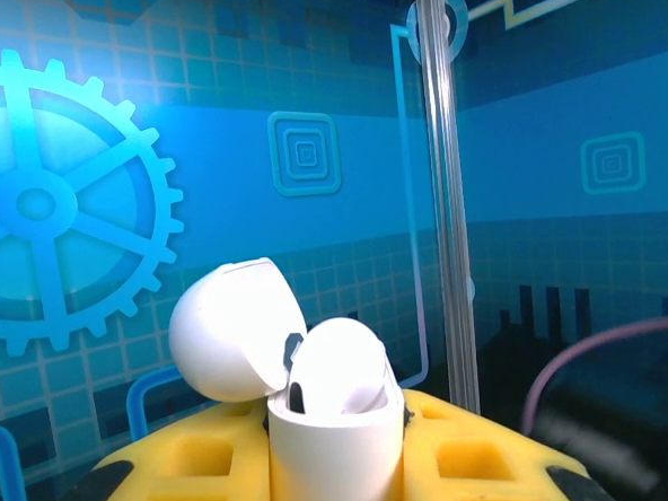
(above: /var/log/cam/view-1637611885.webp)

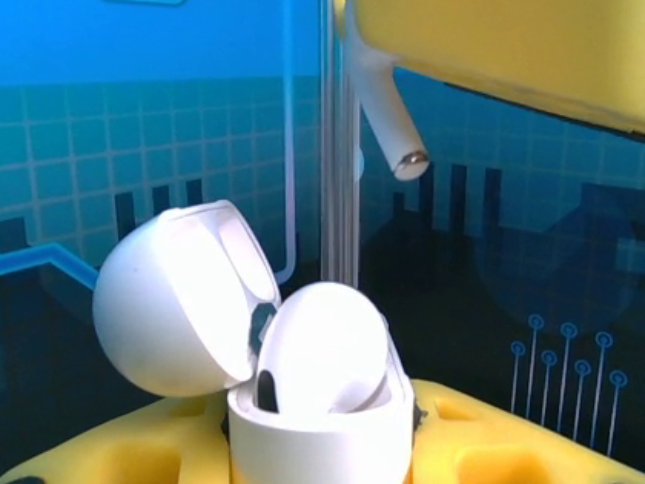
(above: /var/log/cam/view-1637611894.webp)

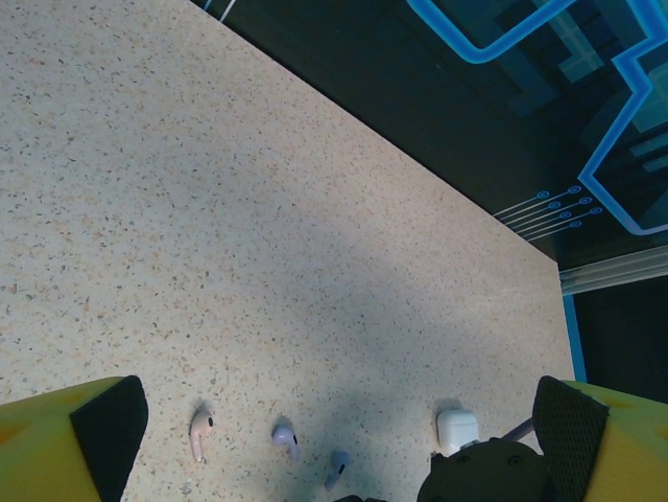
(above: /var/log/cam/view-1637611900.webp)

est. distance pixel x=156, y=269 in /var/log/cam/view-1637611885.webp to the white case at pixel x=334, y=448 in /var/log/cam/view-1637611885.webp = 481 millimeters
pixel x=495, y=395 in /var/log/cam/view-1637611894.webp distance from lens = 747 millimeters
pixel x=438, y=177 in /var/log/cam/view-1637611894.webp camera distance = 726 millimeters
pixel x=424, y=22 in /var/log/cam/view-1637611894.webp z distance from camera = 70 millimeters
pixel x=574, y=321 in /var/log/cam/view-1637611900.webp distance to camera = 795 millimeters
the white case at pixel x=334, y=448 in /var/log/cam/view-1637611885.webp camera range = 58 millimeters
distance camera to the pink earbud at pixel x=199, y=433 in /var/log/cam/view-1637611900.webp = 285 millimeters
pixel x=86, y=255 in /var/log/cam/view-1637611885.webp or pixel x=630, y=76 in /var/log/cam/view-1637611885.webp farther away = pixel x=630, y=76 in /var/log/cam/view-1637611885.webp
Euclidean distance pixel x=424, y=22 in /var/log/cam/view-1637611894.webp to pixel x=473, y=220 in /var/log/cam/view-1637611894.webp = 662 millimeters
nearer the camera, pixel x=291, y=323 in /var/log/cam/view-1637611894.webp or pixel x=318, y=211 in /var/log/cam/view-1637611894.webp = pixel x=291, y=323 in /var/log/cam/view-1637611894.webp
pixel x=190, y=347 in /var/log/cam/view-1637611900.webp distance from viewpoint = 304 millimeters
